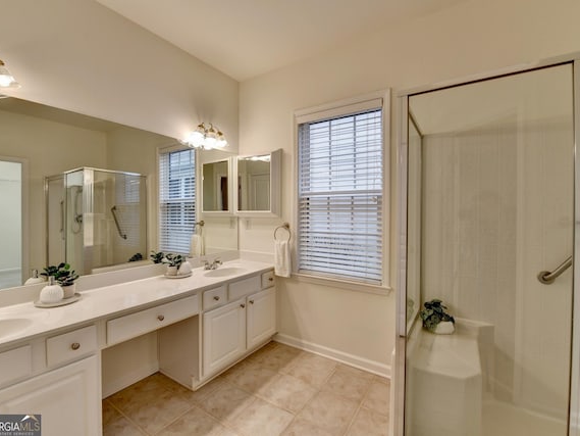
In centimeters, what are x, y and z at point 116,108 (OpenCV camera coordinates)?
(-126, -80, 195)

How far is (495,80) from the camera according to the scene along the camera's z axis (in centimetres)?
121

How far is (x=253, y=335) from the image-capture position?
235 centimetres

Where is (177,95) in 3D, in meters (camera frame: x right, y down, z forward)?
(-0.98, -1.08, 2.34)

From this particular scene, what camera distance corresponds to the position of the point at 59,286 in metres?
1.59

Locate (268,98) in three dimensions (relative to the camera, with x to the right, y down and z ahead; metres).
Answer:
(-0.21, -1.24, 2.70)

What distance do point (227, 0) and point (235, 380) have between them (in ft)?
9.12

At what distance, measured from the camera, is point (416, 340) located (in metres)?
1.49

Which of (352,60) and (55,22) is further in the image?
(352,60)

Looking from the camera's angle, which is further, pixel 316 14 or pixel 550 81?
pixel 316 14

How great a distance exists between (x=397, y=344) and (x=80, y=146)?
7.58 feet

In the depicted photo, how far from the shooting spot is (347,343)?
2.26 m

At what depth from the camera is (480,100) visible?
1.49 meters

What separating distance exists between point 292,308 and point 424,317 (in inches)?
50.1

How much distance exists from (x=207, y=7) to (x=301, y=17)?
2.21 ft

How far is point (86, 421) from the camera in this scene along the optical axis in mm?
1351

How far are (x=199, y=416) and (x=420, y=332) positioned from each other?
5.01 feet

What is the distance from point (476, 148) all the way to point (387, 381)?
188 centimetres

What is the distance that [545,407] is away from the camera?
1390mm

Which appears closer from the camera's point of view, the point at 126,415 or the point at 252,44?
the point at 126,415

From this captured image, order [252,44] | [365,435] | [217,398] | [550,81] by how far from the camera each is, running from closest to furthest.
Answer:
1. [550,81]
2. [365,435]
3. [217,398]
4. [252,44]

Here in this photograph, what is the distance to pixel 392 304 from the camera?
80.0 inches

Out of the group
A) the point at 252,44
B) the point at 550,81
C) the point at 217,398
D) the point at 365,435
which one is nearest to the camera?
the point at 550,81
